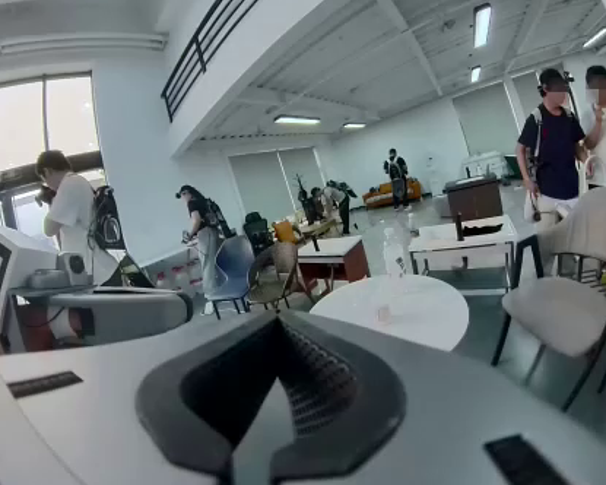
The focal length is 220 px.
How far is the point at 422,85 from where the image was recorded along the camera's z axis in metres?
3.985

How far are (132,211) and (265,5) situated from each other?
3547 mm

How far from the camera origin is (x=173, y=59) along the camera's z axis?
9.433 feet

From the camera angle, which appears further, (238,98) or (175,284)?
(175,284)

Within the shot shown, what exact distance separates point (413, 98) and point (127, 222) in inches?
277.35

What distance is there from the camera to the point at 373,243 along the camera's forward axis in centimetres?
402.5

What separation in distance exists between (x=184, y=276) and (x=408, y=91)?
6054 millimetres

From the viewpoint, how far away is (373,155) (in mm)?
6260

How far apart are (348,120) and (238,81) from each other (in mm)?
4039

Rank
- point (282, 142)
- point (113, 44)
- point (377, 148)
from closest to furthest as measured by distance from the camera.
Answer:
point (113, 44) → point (282, 142) → point (377, 148)

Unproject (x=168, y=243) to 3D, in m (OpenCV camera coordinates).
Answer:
(-2.346, 0.076, 3.483)

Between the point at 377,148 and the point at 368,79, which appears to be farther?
the point at 377,148

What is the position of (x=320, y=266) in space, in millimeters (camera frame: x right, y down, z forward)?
(179, 248, 2278)

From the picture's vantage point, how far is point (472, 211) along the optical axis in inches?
115.48

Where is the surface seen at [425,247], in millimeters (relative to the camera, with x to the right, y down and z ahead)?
(848, 55, 1453)

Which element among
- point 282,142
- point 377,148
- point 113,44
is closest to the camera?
point 113,44

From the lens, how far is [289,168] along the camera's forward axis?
5.564 m

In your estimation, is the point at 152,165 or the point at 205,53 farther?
the point at 152,165

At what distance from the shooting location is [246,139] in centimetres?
462.6

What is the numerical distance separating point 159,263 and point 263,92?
3.033 m

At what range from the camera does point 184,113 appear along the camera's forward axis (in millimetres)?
2692

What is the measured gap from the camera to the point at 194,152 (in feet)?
12.455

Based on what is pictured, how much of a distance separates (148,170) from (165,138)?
29.31 inches
